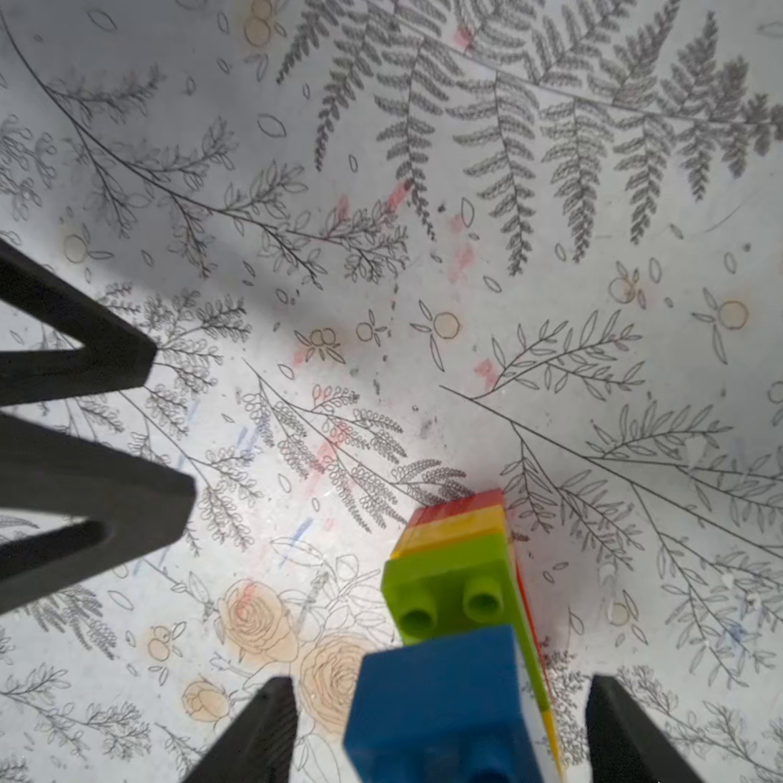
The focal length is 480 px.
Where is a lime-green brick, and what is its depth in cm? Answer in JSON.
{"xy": [449, 588], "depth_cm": 11.4}
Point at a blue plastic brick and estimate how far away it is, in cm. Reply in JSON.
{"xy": [449, 749], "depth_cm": 8.0}
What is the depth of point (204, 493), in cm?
17.5
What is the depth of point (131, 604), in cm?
18.4
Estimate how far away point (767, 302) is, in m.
0.146
